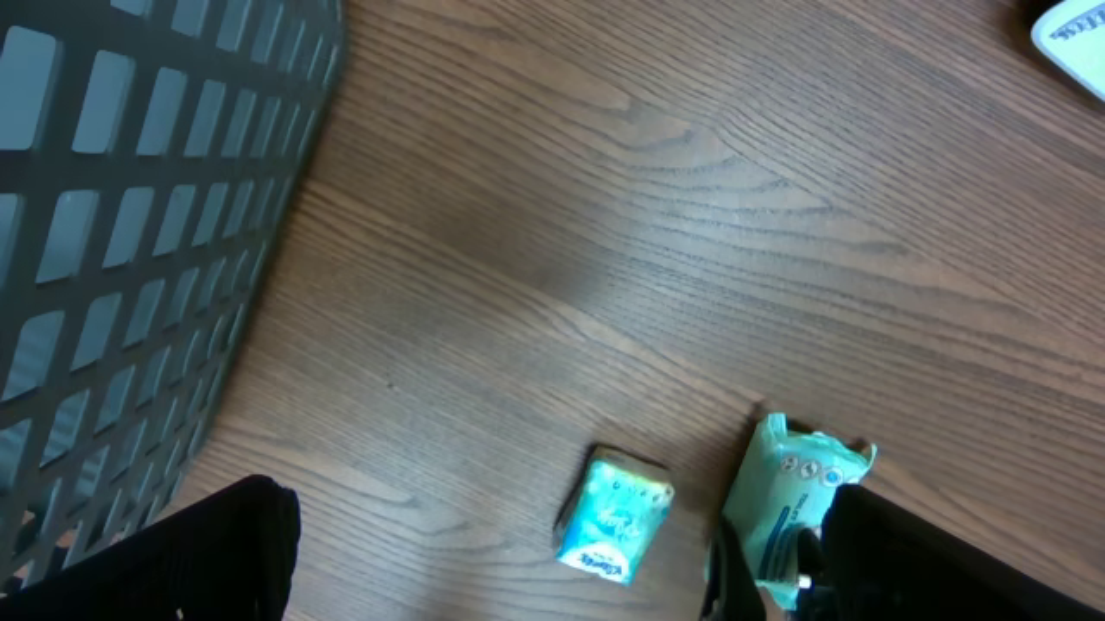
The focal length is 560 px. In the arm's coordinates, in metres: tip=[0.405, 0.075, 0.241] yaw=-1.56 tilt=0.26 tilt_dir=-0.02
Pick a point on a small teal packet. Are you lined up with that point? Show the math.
Small teal packet: at (615, 511)
Going straight down, the gripper lands at: (551, 287)
Gap right in the image: about 0.039 m
Gap up in the image: about -0.132 m
Image right, in the arm's axes = (cos(yaw), sin(yaw)) = (cos(-1.56), sin(-1.56)) = (0.011, -1.000)
Image up, in the arm's axes = (-sin(yaw), cos(yaw)) = (1.000, 0.011)
Move = gap right * image right + gap up * image up = 0.039 * (0.011, -1.000) + (-0.132) * (1.000, 0.011) = (-0.132, -0.040) m
New position = tip + move = (0.405, 0.075) + (-0.132, -0.040) = (0.273, 0.035) m
Length of the move = sqrt((-0.132)^2 + (-0.040)^2) = 0.138 m
Lined up (within 0.02 m)? 0.138 >= 0.02, so no
